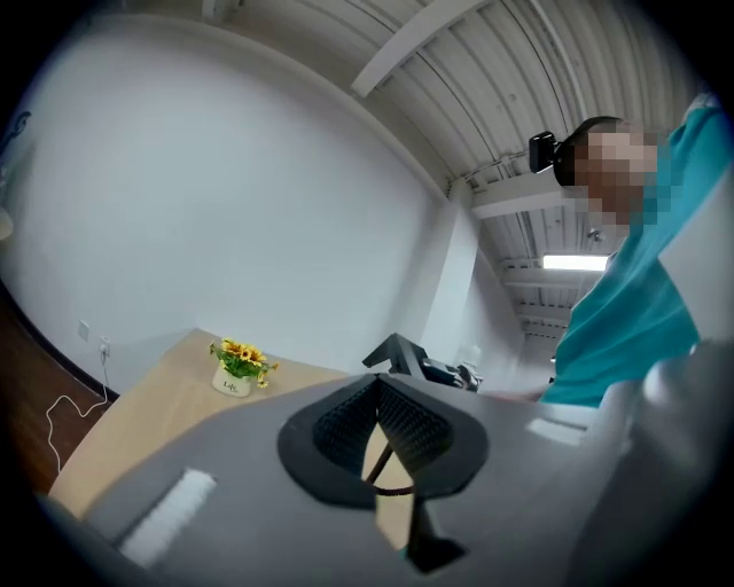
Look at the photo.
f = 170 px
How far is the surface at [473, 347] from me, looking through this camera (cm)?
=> About 143 centimetres.
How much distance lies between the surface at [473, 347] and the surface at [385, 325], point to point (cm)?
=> About 90 centimetres.
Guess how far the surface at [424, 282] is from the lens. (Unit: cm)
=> About 134 centimetres.
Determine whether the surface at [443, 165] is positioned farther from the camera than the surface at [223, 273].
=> Yes.
